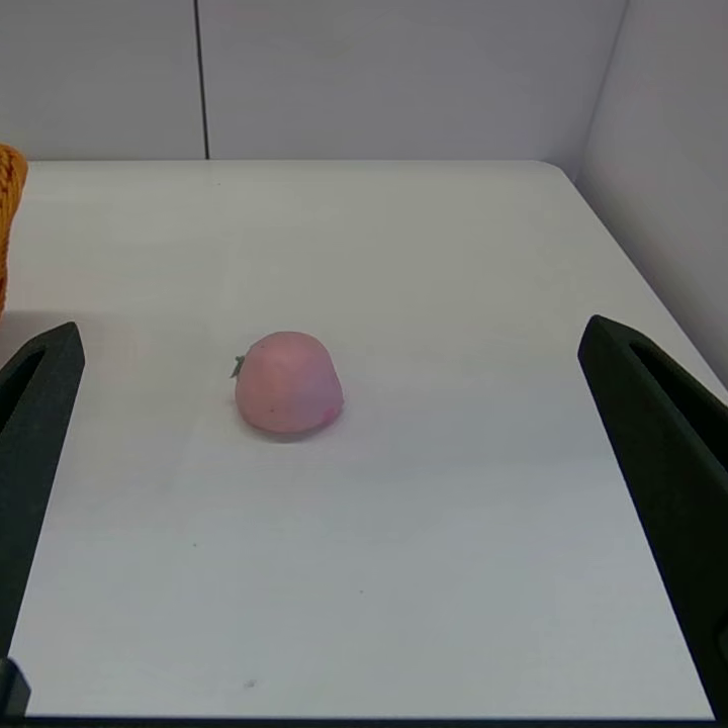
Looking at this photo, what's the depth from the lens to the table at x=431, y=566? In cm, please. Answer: 31.3 centimeters
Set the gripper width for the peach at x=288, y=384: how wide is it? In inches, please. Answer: 2.4 inches
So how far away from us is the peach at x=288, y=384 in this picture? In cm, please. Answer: 35.1 centimeters
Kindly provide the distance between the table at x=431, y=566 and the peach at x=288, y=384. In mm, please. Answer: 116 millimeters
